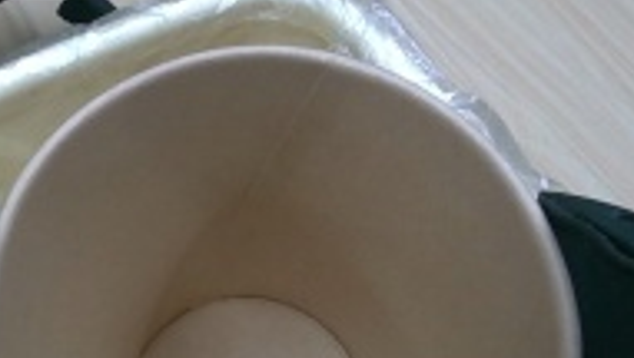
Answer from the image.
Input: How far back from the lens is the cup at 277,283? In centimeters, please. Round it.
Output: 15 centimeters.
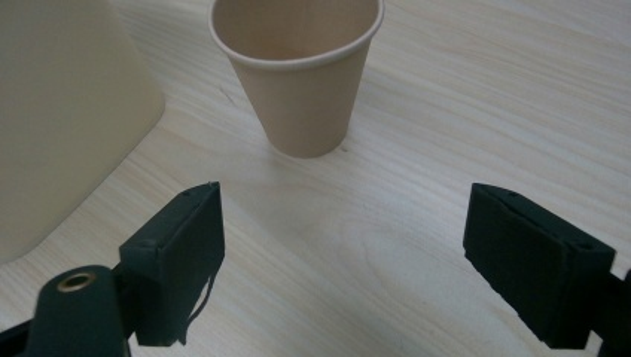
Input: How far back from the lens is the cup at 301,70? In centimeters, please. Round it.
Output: 12 centimeters.
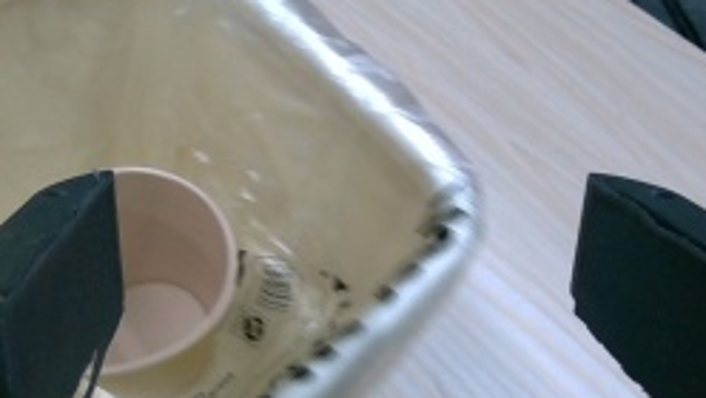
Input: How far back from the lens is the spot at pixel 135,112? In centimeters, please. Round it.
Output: 25 centimeters.
